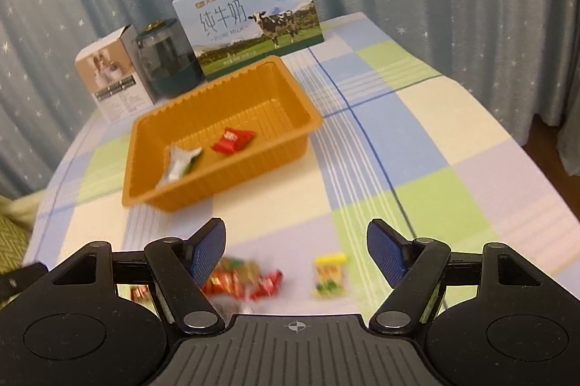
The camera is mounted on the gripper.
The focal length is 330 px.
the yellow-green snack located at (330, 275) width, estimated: 3.0 cm.
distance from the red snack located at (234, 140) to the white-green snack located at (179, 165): 9.0 cm.
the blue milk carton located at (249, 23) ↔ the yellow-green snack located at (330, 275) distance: 53.0 cm.
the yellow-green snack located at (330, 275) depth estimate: 28.7 cm.
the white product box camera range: 65.1 cm.
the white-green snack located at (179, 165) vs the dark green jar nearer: The white-green snack.
